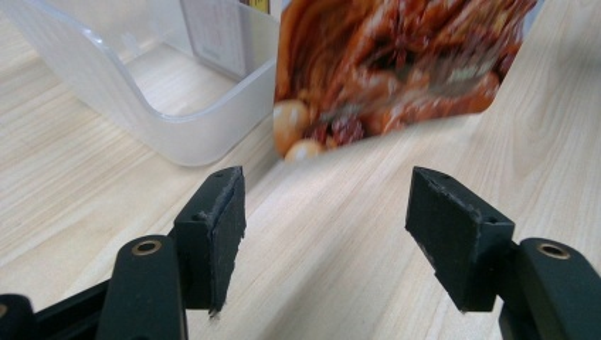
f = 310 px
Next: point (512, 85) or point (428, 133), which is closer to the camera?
Point (428, 133).

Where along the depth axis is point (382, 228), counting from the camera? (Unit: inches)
6.7 in.

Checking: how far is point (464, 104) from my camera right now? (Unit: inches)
8.0 in.

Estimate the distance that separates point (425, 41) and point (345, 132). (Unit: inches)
2.4 in.

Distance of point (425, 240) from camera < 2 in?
No.

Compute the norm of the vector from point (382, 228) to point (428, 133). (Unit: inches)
3.4 in.

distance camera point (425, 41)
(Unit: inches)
6.0 in.

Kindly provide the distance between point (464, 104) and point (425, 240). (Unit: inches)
5.8 in.

